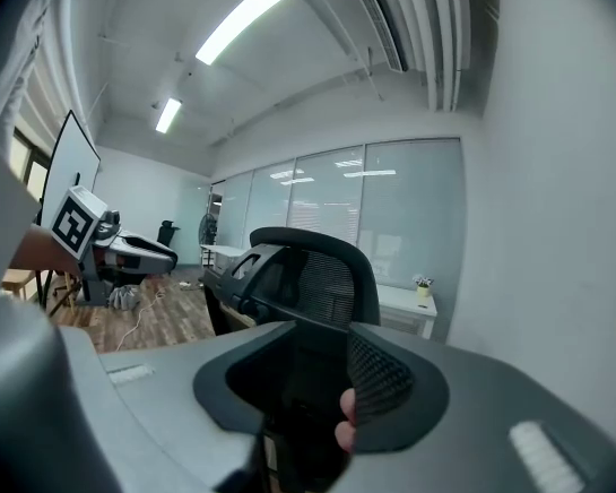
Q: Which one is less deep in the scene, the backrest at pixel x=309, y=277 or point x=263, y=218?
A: backrest at pixel x=309, y=277
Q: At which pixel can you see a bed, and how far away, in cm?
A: Can't see any bed
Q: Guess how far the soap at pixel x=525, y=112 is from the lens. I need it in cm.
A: Not visible
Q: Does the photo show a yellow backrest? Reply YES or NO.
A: NO
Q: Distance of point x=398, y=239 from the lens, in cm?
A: 159
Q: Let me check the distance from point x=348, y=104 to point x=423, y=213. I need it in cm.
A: 184
